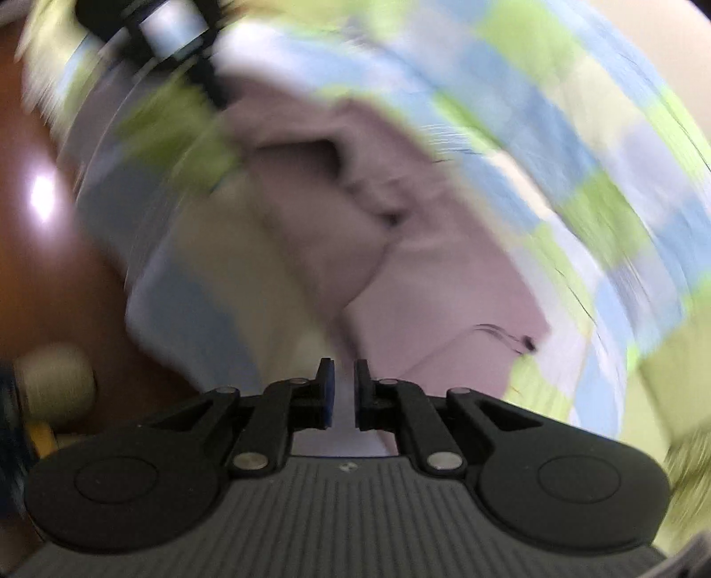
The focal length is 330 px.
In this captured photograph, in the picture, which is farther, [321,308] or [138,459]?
[321,308]

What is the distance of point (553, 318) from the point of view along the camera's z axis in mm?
358

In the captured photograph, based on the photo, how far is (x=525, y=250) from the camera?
0.41 metres

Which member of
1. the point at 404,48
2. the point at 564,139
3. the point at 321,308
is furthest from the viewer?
the point at 404,48

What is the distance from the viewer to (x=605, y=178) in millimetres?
449

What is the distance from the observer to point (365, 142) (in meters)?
0.32

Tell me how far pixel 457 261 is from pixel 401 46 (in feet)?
1.98

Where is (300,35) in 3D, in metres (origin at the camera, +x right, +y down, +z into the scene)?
(-0.081, -0.432, 0.456)

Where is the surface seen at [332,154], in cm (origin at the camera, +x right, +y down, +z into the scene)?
(-1.3, -11.4, 27.7)

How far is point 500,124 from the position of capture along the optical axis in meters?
0.55

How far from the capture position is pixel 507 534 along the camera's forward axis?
0.04 meters

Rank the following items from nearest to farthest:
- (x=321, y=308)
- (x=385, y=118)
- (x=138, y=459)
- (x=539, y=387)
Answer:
(x=138, y=459) → (x=321, y=308) → (x=539, y=387) → (x=385, y=118)

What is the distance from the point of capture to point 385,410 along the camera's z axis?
90mm

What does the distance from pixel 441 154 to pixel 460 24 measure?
35.3 centimetres

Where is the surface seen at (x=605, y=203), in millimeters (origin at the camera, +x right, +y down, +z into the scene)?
(483, -152, 469)

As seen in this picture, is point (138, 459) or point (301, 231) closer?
point (138, 459)

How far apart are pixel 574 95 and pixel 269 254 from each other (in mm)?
591

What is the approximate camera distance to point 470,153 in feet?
1.64

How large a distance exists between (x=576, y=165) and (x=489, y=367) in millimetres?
478

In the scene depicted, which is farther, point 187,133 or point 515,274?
point 515,274

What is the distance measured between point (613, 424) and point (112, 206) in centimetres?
67.9

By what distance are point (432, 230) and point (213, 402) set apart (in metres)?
0.25

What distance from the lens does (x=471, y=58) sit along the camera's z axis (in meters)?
0.52
